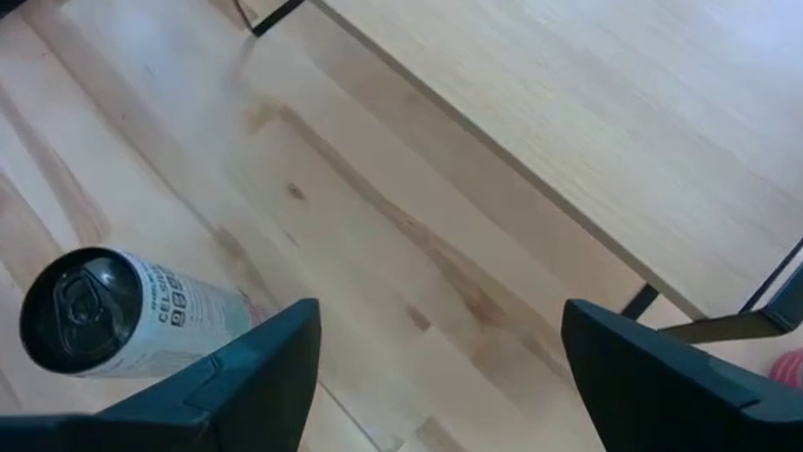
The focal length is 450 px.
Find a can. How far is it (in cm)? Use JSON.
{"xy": [122, 319], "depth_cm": 18.9}
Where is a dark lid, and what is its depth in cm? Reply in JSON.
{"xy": [82, 305], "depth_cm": 19.1}
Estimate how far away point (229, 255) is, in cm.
36.0
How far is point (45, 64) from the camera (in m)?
0.43
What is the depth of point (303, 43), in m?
0.41
